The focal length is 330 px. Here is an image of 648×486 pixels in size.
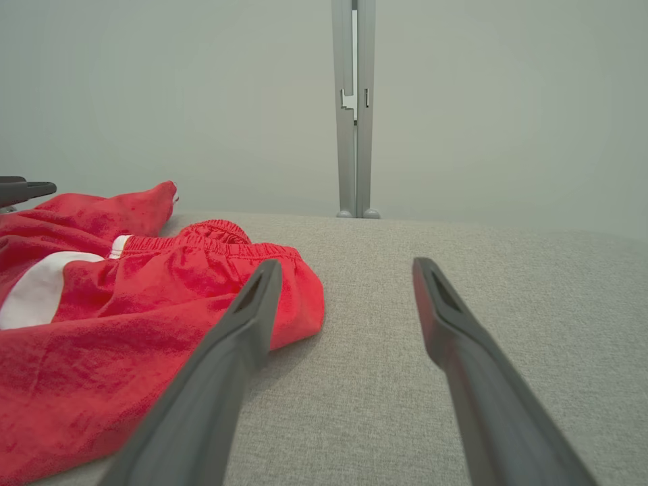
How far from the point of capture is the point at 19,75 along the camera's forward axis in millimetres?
656

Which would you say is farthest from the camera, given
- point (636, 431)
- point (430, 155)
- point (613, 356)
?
point (430, 155)

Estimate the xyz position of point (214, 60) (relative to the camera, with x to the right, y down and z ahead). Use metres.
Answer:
(-0.196, -0.327, 0.594)

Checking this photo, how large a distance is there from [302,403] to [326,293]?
0.102 meters

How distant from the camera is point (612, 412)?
188 millimetres

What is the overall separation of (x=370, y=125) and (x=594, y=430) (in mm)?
550

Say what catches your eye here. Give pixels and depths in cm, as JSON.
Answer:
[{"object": "upright grey metal post", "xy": [354, 108], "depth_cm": 60.8}, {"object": "pale wall", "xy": [545, 100], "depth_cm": 54.5}]

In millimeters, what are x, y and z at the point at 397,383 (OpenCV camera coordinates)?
(47, 89, 211)

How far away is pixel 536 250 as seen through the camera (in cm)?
34.3

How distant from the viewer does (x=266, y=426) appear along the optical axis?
0.194 m

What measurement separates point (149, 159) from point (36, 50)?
280 millimetres

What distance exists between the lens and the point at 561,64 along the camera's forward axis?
1.683 ft

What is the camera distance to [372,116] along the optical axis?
609 millimetres

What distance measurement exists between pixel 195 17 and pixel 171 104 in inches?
6.38

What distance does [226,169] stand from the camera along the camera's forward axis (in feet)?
2.294

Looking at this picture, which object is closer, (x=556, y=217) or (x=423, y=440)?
(x=423, y=440)

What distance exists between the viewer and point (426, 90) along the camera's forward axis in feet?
1.874

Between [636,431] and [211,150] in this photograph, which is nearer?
[636,431]
